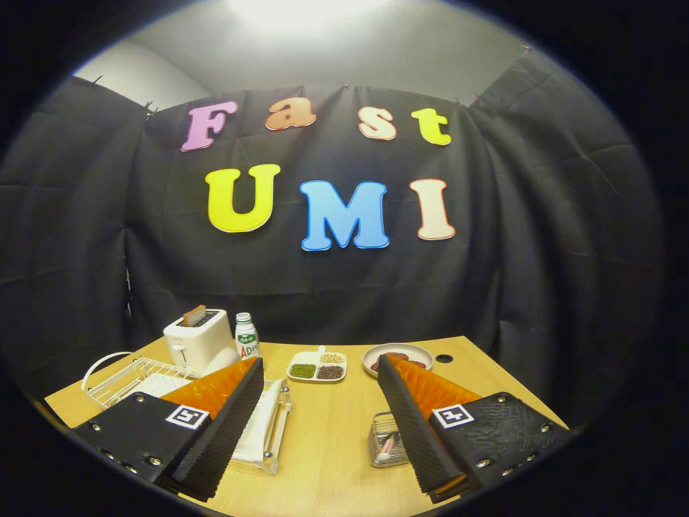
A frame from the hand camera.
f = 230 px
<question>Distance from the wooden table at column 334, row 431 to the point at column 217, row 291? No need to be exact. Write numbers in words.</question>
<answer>seventy-four centimetres</answer>
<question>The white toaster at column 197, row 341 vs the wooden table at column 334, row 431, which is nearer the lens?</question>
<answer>the wooden table</answer>
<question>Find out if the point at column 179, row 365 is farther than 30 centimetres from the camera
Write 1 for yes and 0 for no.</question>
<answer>1</answer>
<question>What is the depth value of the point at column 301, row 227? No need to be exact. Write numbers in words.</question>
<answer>eighty-eight centimetres</answer>
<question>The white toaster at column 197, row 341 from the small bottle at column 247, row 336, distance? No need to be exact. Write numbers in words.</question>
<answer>twelve centimetres</answer>
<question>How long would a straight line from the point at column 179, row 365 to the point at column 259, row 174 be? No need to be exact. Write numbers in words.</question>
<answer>eighty-three centimetres</answer>
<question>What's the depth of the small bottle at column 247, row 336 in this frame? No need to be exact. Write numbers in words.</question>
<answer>forty-nine centimetres</answer>
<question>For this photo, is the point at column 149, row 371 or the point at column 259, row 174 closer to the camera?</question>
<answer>the point at column 149, row 371</answer>
